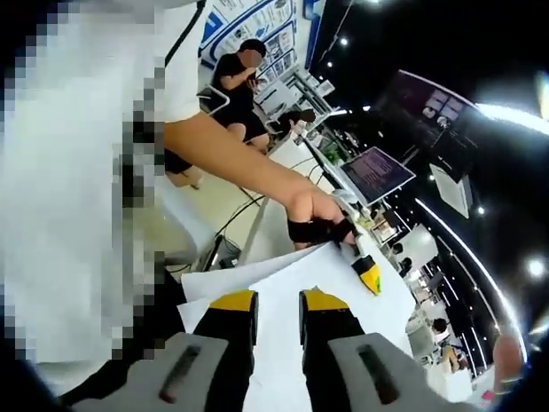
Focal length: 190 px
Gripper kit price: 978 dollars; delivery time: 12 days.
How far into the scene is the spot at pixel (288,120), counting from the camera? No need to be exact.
3.19 m
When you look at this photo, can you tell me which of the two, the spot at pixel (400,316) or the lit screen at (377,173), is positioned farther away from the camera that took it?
the lit screen at (377,173)
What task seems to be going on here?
Handling something white with hand-held grippers
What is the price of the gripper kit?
978 dollars
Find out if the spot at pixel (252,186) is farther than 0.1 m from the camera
yep
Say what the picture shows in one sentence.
It shows a gripper's view of someone's arm reaching over a white surface in a room with screens and seated people.
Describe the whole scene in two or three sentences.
A tilted wide-angle view shows a busy indoor room with a dark ceiling, bright lights, monitors and several people at desks. A person's arm with a black wrist strap reaches across a white surface, holding a device with a yellow and black tip. Two black gripper fingers with yellow parts are at the bottom, and part of the left side is pixelated.
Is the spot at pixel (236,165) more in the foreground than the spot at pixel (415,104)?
yep
